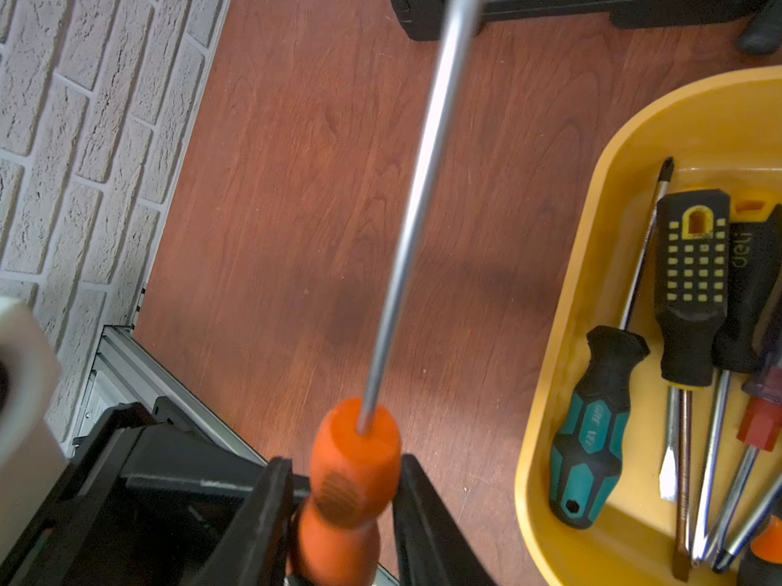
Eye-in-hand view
Q: State whether the yellow storage box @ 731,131 appears left or right of the gripper.
A: right
Q: How far to the left or right of where the gripper is pointing is the screwdriver @ 587,443 in metres? No need to be exact. Count right as positive.
A: 0.13
Q: Suppose you drive the end effector forward by 0.03 m. Would you still come up short of the screwdriver @ 587,443? True or false?
A: True
Q: Along the approach direction, how far must the gripper still advance to reach the yellow storage box in metres? No need to be exact.
A: 0.13
